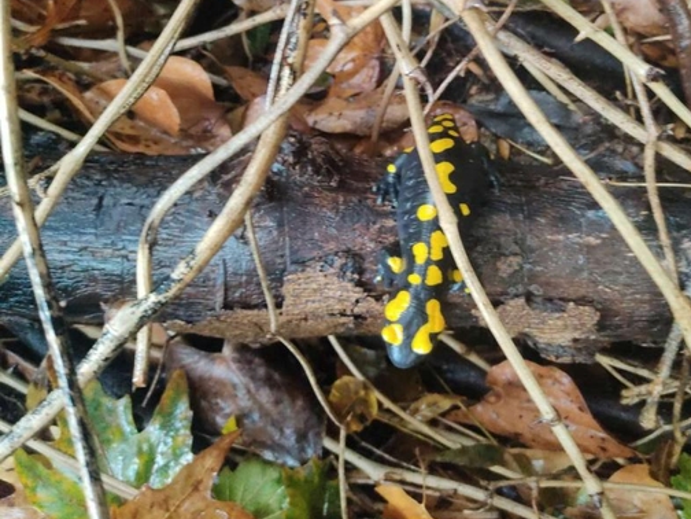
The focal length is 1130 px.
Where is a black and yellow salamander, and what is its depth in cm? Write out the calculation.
Position in the image: (428, 238)
Edge pixels: (401, 367), (453, 117)
Size in the image = sqrt((453 - 401)^2 + (367 - 117)^2) = 255 px
True size: about 12.4 cm
Distance = focal length * true size / size in the image = 1130 * 12.4 / 255 = 54.9 cm
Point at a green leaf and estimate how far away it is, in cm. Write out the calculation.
Position in the image: (114, 451)
Edge pixels: (26, 494), (189, 411)
Size in the image = sqrt((189 - 26)^2 + (494 - 411)^2) = 183 px
True size: about 9.3 cm
Distance = focal length * true size / size in the image = 1130 * 9.3 / 183 = 57.4 cm
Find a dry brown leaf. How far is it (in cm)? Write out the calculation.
Position in the image: (528, 419)
Edge pixels: (486, 396), (634, 452)
Size in the image = sqrt((634 - 486)^2 + (452 - 396)^2) = 158 px
True size: about 8.5 cm
Distance = focal length * true size / size in the image = 1130 * 8.5 / 158 = 60.8 cm
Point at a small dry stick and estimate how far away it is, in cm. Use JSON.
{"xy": [669, 6], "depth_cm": 57.4}
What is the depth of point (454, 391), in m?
0.637
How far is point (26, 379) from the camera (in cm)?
63.5
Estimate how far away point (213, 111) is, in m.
0.663
